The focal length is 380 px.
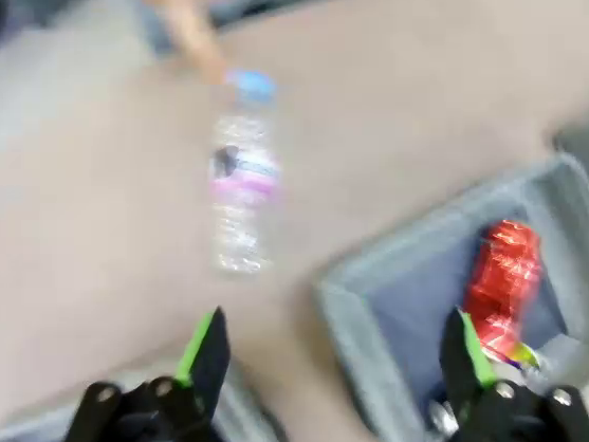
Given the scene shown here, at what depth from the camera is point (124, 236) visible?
321mm

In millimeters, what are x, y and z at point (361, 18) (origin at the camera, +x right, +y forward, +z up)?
(71, 382, 225)

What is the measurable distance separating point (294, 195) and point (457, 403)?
256 millimetres

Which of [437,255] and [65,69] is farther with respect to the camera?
[65,69]

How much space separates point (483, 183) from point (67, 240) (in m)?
0.417

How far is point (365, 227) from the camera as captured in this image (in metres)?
0.347

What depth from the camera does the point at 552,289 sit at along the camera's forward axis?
13.94 inches

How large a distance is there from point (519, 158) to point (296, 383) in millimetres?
339

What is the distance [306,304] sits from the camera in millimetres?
331

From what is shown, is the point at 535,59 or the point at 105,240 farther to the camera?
the point at 535,59

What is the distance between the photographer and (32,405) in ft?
0.937

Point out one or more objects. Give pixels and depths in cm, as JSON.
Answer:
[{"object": "red can", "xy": [507, 277], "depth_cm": 30.3}, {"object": "bottle", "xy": [242, 178], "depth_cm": 28.7}]

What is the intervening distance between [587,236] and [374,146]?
0.798 feet

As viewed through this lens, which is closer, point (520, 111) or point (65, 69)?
point (520, 111)

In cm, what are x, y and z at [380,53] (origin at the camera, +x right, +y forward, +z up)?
(9.0, 37.7, 18.0)

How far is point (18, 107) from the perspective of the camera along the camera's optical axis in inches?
42.27

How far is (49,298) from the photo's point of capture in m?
0.304

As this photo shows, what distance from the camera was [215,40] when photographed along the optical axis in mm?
356
